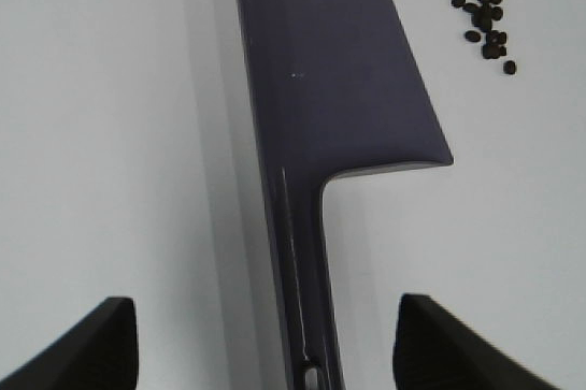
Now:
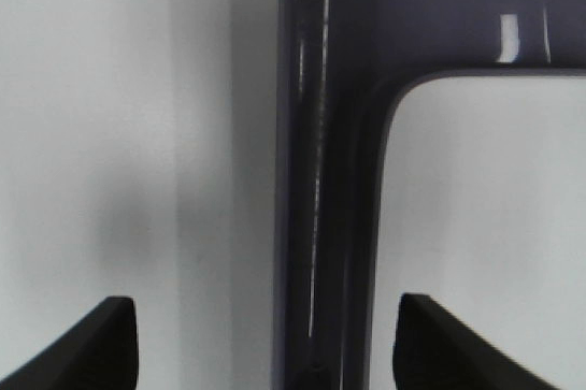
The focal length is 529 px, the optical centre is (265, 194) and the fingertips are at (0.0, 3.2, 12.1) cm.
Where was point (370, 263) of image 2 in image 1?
[329, 287]
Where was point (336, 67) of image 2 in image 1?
[290, 177]
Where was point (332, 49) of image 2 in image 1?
[287, 168]
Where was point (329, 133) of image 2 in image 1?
[293, 213]
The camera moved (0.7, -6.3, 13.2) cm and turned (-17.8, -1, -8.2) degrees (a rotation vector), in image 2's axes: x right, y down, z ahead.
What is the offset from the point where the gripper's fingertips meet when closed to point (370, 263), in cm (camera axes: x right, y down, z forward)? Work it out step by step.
Same point in image 1: (329, 287)
Lens distortion: small
Without the rotation = (329, 287) rotated by (17.8, 1, 8.2) degrees = (336, 131)
Shift in y = 131 - 263 = -132 px
Pixels from centre = 131 - 194 = -63 px
Depth = (focal length * move down - pixels from centre * move ahead) / shift = (529 * (-6.3) - (-63) * 13.2) / (-132) = (-3332.7 - (-831.6)) / (-132) = -2501.1 / (-132) = 18.9 cm
Right of the camera = (x - centre x) * depth / focal length = (370 - 265) * 18.9 / 529 = 3.8 cm
Down from the camera = (y - centre y) * depth / focal length = (263 - 194) * 18.9 / 529 = 2.5 cm
From the fingertips = (right, down, depth) - fingertips = (3.8, 2.5, 18.9) - (0.0, 3.2, 12.1) = (3.8, -0.7, 6.8) cm
Would closing now pinch that exact spot? no
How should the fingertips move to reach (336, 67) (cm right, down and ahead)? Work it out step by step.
Same point in image 1: (290, 177)
Lens distortion: small
Without the rotation = (290, 177) rotated by (17.8, 1, 8.2) degrees = (316, 11)
Shift in y = 11 - 67 = -56 px
Pixels from centre = 11 - 194 = -183 px
Depth = (focal length * move down - pixels from centre * move ahead) / shift = (529 * (-6.3) - (-183) * 13.2) / (-56) = (-3332.7 - (-2415.6)) / (-56) = -917.1 / (-56) = 16.4 cm
Right of the camera = (x - centre x) * depth / focal length = (336 - 265) * 16.4 / 529 = 2.2 cm
Down from the camera = (y - centre y) * depth / focal length = (67 - 194) * 16.4 / 529 = -3.9 cm
From the fingertips = (right, down, depth) - fingertips = (2.2, -3.9, 16.4) - (0.0, 3.2, 12.1) = (2.2, -7.1, 4.3) cm
Would closing now pinch that exact spot? no
